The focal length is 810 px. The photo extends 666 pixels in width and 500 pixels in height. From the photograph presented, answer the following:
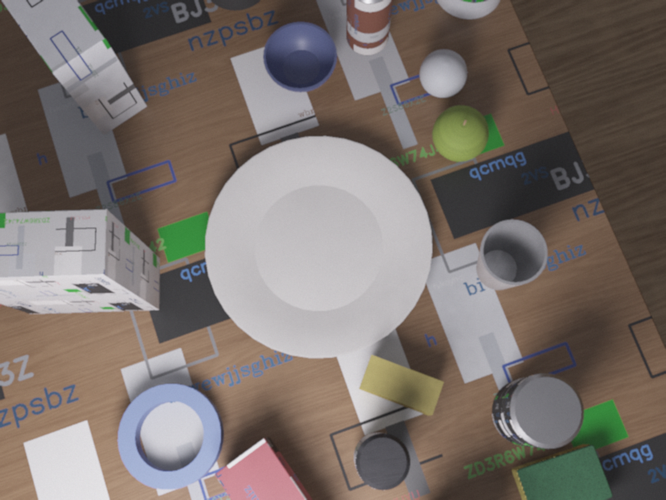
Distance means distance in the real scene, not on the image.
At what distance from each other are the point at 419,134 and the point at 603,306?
298 millimetres

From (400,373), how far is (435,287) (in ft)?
0.400

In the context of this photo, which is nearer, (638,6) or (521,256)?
(521,256)

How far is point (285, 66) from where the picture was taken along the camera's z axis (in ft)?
3.285

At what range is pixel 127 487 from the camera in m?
0.899

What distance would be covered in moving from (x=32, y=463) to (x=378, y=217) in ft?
1.586

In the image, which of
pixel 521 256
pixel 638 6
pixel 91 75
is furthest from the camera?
pixel 638 6

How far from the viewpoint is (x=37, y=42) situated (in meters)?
0.822

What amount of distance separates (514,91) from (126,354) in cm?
56.4

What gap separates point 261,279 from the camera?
3.096 ft

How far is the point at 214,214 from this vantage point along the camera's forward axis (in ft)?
3.098

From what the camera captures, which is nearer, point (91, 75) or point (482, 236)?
point (91, 75)

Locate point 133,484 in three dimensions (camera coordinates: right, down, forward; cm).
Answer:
(-22.3, 26.2, 90.0)

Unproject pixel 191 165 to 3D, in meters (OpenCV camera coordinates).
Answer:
(-0.171, -0.103, 0.979)

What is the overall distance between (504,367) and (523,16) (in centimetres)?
119.1

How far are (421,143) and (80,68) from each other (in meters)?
0.402

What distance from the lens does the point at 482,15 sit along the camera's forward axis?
1013 millimetres

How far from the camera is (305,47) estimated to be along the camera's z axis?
100.4cm

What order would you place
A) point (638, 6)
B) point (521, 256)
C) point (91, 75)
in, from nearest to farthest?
point (91, 75) < point (521, 256) < point (638, 6)

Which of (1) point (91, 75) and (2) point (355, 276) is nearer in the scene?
(1) point (91, 75)

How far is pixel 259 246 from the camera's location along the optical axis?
3.125 ft

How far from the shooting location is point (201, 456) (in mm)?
882

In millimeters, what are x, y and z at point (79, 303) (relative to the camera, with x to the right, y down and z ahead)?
(-276, 59, 879)
